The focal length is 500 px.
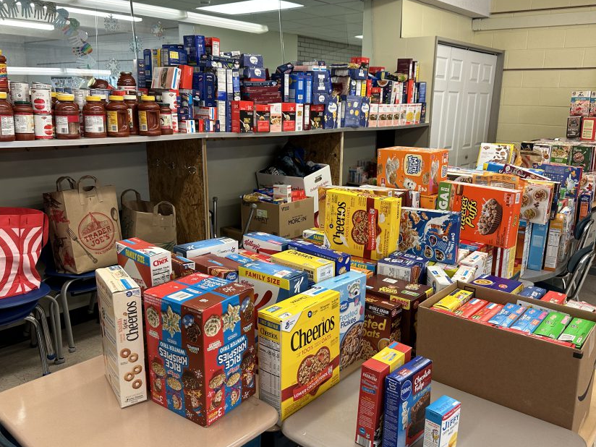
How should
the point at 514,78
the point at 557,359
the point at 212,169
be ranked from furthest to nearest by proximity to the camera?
the point at 514,78
the point at 212,169
the point at 557,359

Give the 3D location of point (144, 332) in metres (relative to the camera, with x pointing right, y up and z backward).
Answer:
(-0.44, -0.31, -1.47)

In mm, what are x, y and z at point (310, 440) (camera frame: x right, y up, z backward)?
(35, -596, -1382)

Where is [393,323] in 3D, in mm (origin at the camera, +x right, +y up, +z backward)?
(343, -358, -1782)

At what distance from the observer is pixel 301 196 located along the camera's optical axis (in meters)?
4.28

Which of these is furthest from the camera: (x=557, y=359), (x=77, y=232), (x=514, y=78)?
(x=514, y=78)

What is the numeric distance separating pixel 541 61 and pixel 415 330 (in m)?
5.86

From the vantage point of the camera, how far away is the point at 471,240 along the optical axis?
2.63 metres

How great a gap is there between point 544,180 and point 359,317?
187 centimetres

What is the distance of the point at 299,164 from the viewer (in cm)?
464

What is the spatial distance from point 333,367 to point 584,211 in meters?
2.84

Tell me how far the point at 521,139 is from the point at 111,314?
21.6ft

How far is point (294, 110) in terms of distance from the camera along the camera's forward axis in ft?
13.3

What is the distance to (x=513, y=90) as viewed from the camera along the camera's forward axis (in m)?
6.68

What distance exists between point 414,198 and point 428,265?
1.95ft

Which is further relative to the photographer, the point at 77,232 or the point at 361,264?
the point at 77,232

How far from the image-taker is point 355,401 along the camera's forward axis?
1543mm

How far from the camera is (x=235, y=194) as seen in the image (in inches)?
179

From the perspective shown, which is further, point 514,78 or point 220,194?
point 514,78

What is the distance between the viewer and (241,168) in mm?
4542

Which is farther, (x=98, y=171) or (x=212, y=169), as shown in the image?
(x=212, y=169)

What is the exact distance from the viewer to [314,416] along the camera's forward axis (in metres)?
1.48

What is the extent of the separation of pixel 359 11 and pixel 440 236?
13.4 ft
